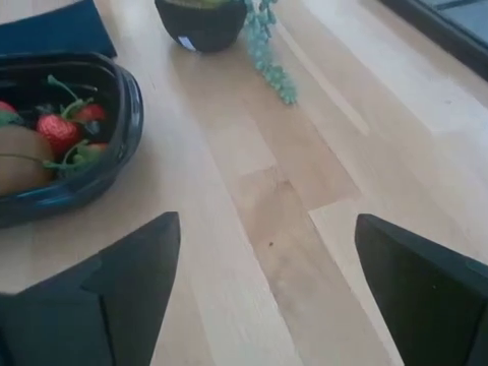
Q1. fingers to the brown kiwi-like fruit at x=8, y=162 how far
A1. 19 cm

